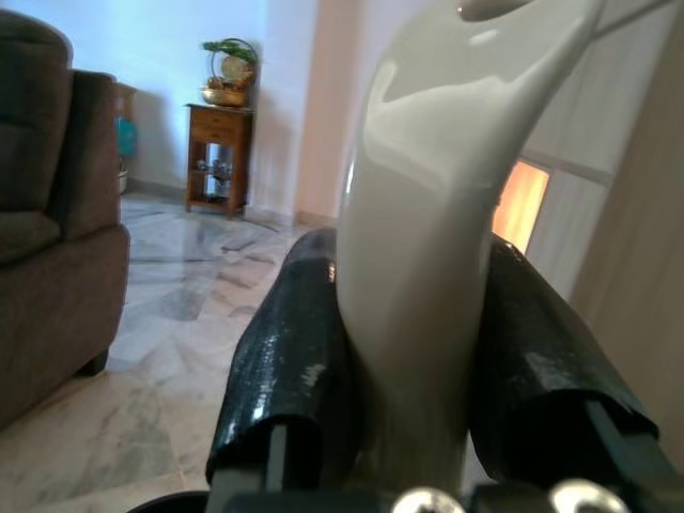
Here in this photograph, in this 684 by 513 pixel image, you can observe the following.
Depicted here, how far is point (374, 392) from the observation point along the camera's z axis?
63 mm

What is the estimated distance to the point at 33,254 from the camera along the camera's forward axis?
2.834ft

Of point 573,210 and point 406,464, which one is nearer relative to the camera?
point 406,464

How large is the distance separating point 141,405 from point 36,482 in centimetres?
27.4

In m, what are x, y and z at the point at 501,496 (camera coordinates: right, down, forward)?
(0.026, 0.041, 0.070)

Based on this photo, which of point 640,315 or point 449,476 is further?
point 640,315

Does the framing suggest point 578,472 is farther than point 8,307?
No

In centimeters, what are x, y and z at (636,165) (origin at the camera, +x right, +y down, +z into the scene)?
(55.5, -15.9, 81.7)

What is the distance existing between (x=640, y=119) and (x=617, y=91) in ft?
0.42

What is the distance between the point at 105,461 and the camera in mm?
956

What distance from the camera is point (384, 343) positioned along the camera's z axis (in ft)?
0.20

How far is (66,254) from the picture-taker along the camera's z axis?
0.94 meters

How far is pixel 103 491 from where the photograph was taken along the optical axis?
0.89 metres

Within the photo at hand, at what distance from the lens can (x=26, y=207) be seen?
0.88m

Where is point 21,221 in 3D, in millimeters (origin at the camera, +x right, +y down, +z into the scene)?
(-643, -54, 855)

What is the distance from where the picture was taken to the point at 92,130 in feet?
3.20

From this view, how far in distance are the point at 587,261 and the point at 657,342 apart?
0.718 feet

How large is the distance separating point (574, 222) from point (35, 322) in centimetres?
118.1

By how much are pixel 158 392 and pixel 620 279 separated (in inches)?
45.94

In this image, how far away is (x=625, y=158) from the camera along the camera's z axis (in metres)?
0.83

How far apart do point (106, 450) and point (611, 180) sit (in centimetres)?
123.9
